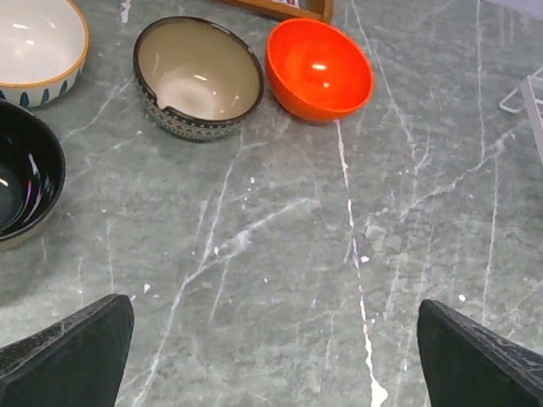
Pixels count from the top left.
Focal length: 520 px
Prompt: Robot self-check: advance 80 cm in gripper direction; still short of the orange bowl at [319, 71]? True or false?
Response: False

Prompt: Robot self-check: advance 50 cm in gripper direction; still short of the cream bowl at [7, 35]? True or false?
Response: False

Prompt: Robot self-check: advance 20 cm in gripper direction; still short of the tan bowl at [200, 78]? True or false?
Response: True

Prompt: left or right of the gripper, the tan bowl at [200, 78]?
Response: Left

Prompt: Which side of the fingers is the orange bowl at [319, 71] on, and how far over?
Response: Right 3.7 cm

